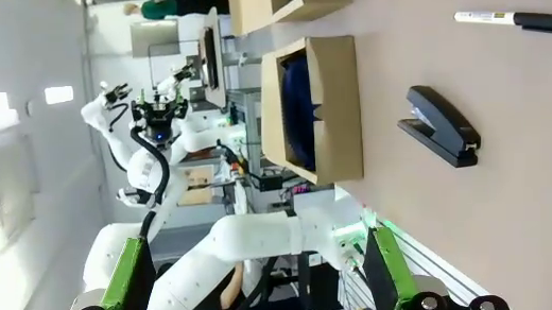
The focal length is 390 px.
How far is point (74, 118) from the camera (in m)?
4.43
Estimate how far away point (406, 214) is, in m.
0.51
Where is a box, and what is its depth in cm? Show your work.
Position in the image: (332, 62)
Edges: (308, 38), (313, 182)
Size in the image = √((313 - 308)² + (182 - 38)²) = 144 px
Physical size ≈ 24.1 cm
Distance from the camera = focal length × physical size / size in the image = 390 × 24.1 / 144 = 65.3 cm
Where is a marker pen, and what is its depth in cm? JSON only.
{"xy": [549, 23], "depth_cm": 22.5}
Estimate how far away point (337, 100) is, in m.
0.60
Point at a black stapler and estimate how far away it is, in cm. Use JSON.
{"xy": [441, 127], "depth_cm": 37.4}
